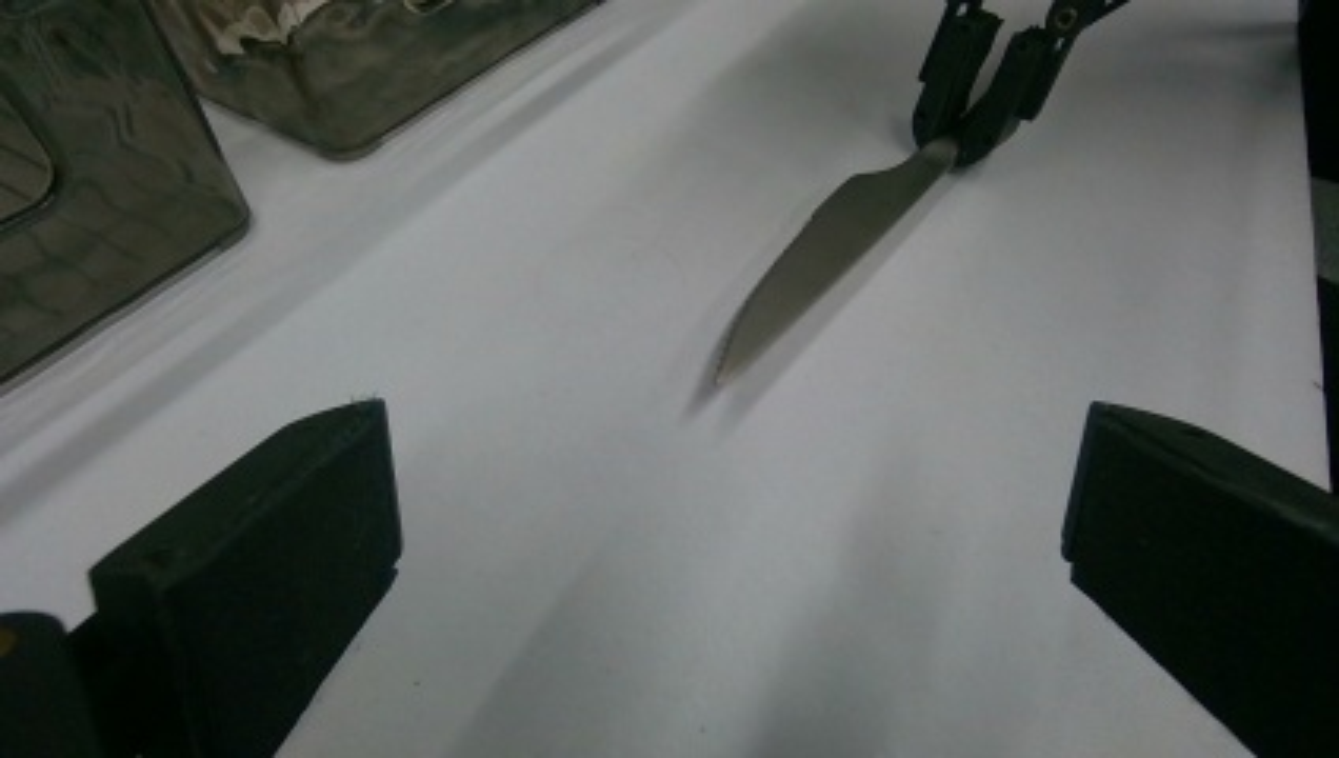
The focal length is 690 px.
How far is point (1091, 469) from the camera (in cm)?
7.7
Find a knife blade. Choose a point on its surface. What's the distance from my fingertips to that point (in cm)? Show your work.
Where the fingertips would meet: pixel (728, 424), depth: about 11.4 cm
Knife blade: pixel (873, 200), depth: about 20.7 cm
Ahead = object depth - fingertip depth = 20.7 - 11.4 = 9.3 cm
Right of the fingertips: about 5.2 cm
Down from the fingertips: about -6.2 cm
Total distance = sqrt(ahead^2 + right^2 + down^2) = sqrt(9.3^2 + 5.2^2 + (-6.2)^2) = 12.3 cm
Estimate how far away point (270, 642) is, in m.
0.065
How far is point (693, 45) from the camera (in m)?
0.265
